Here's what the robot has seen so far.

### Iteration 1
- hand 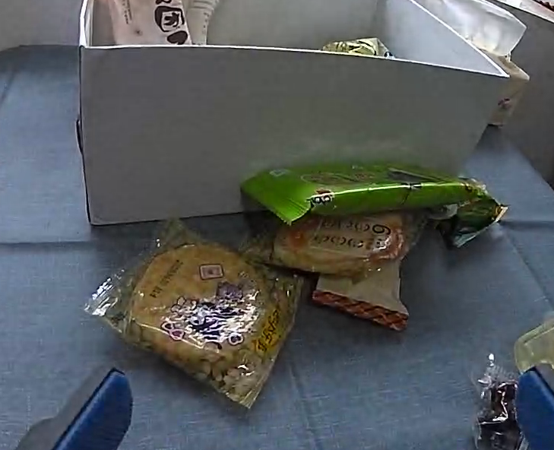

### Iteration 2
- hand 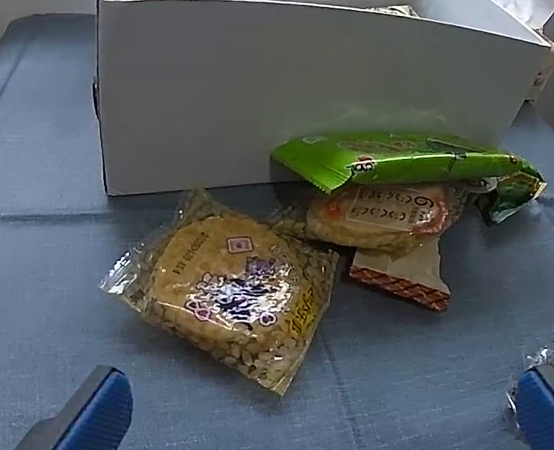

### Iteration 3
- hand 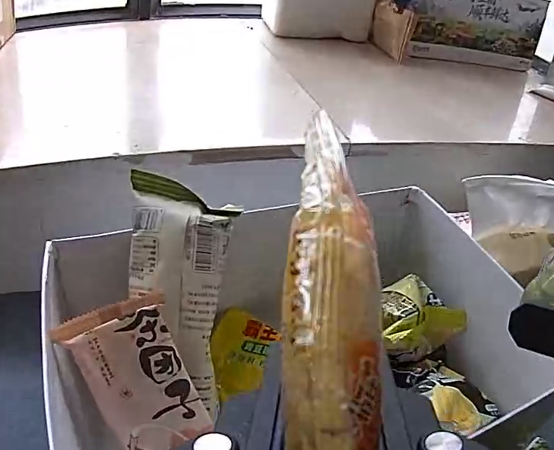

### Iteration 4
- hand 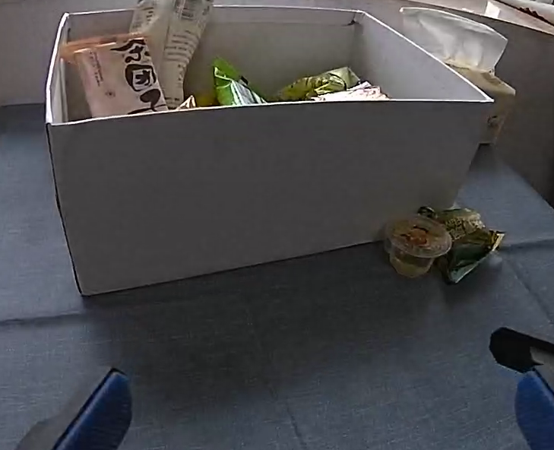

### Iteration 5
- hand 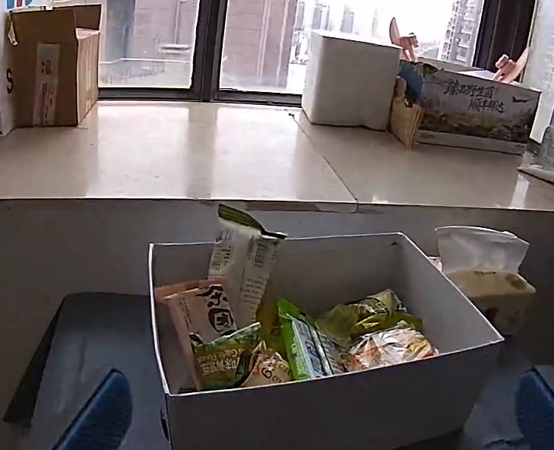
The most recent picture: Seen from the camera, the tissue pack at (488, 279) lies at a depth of 53.2 centimeters.
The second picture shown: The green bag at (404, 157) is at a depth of 22.0 centimeters.
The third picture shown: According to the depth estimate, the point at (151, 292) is 26.3 centimeters from the camera.
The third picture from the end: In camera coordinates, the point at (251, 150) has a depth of 38.8 centimeters.
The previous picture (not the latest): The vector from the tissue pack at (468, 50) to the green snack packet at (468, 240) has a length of 24.9 centimeters.
